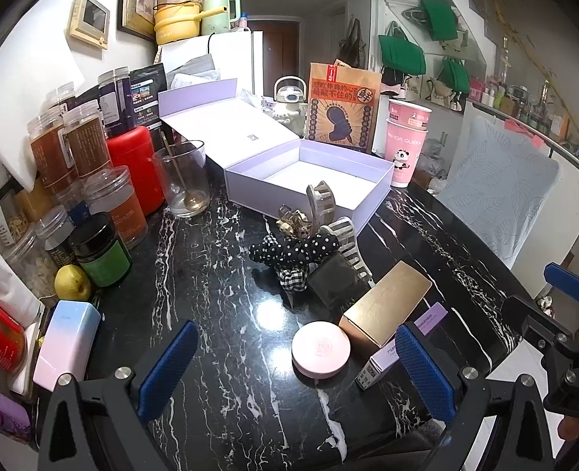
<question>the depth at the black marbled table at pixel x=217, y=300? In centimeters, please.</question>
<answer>24.5 cm</answer>
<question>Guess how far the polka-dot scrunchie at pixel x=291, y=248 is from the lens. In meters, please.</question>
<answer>0.243 m</answer>
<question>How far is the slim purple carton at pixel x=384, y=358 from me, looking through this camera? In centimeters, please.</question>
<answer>14.5 cm</answer>
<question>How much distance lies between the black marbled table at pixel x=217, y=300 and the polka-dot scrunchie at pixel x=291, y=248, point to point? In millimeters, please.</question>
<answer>99 mm</answer>
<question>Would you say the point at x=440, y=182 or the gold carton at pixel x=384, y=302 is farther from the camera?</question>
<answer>the point at x=440, y=182</answer>
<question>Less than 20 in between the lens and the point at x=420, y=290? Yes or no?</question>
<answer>yes</answer>
